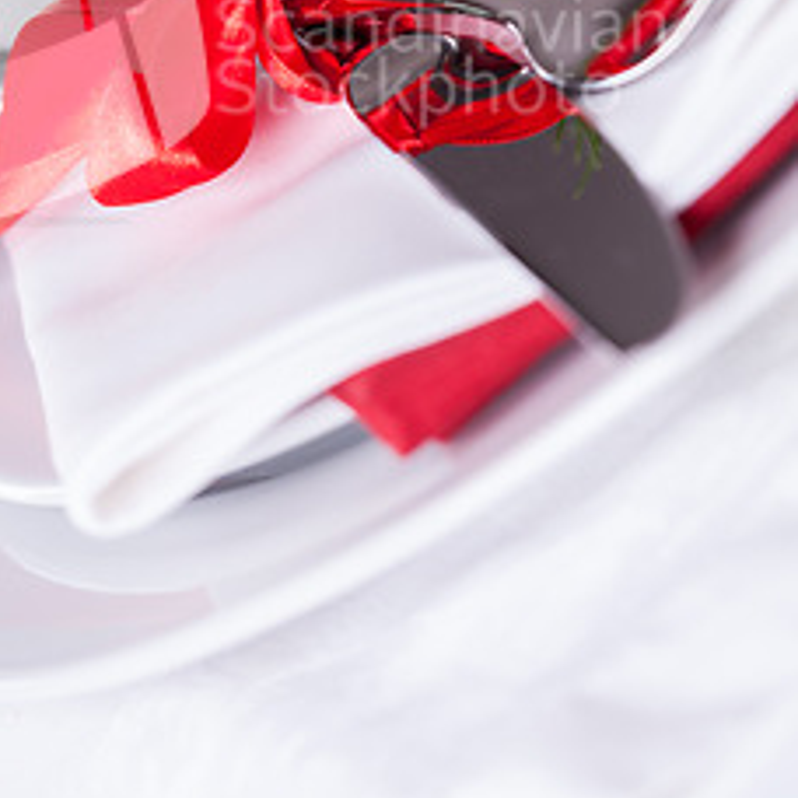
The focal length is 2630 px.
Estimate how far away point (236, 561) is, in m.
0.523
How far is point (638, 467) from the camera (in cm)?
53.9
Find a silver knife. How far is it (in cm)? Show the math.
Location: (558, 215)
Endpoints: (351, 82), (673, 313)
Apparent size = √((673 − 351)² + (313 − 82)²) = 396 px
Physical size ≈ 7.6 cm
Distance from the camera = focal length × physical size / apparent size = 2630 × 7.6 / 396 = 50.5 cm
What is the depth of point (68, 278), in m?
0.525
